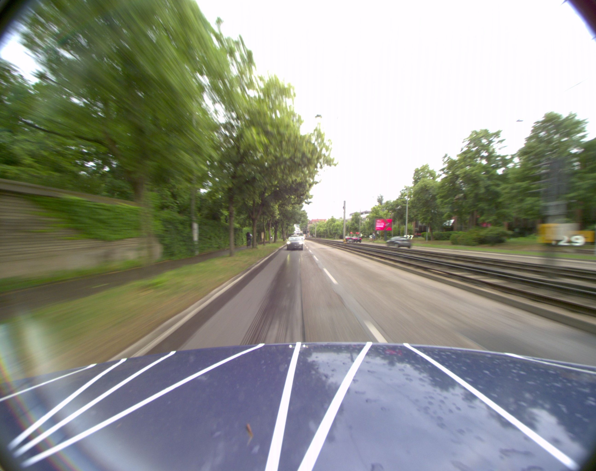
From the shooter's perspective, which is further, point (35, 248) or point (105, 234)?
point (105, 234)

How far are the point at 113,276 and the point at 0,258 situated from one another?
270 centimetres

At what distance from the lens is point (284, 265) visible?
11.2 metres

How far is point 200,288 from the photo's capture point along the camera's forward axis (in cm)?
582

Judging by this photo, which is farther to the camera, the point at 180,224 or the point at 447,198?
the point at 447,198

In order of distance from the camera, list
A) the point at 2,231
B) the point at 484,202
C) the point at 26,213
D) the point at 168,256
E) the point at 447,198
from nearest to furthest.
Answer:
the point at 2,231
the point at 26,213
the point at 168,256
the point at 484,202
the point at 447,198

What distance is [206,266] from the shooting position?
9.39m

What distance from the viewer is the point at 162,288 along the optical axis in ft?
17.1

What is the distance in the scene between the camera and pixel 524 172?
2138 cm

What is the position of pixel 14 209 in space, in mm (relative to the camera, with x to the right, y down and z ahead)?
(-6830, -672, 5015)

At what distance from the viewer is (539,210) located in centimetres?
2003

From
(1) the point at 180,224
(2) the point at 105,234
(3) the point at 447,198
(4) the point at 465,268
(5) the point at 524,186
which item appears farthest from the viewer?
(3) the point at 447,198

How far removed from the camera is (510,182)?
2523cm

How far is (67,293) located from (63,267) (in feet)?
4.19

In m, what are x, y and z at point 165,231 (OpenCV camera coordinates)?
(-6.69, -0.30, 10.51)

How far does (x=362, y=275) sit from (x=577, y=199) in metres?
25.0

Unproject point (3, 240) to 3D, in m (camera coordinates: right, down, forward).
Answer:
(-6.84, 0.06, 4.84)

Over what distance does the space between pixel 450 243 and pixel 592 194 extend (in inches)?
594

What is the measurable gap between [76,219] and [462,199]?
40.2 meters

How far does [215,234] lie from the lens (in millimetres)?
17656

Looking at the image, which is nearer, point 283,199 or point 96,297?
point 96,297

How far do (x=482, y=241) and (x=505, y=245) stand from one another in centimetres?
313

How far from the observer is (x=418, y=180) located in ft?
126
